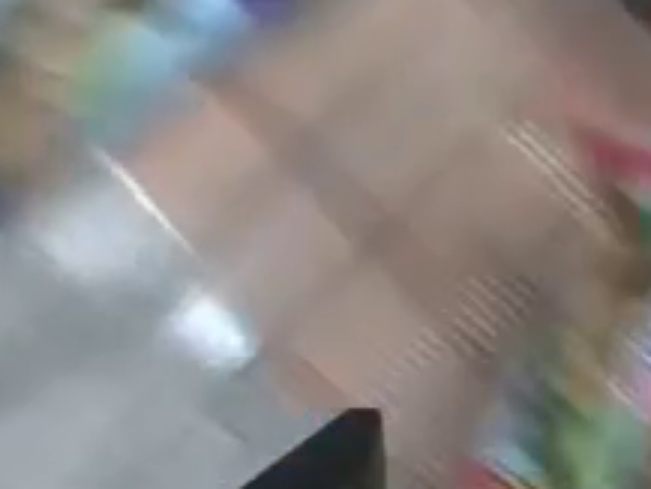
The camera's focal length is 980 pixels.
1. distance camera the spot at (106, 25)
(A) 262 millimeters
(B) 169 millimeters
A
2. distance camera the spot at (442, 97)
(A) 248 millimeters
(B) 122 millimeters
A
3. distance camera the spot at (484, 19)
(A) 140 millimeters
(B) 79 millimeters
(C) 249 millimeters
C
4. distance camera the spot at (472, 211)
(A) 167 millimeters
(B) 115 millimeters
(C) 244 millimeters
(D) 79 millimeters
C
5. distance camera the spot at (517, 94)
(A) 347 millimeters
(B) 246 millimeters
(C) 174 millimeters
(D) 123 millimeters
B
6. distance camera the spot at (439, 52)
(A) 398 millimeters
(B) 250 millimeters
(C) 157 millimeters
B
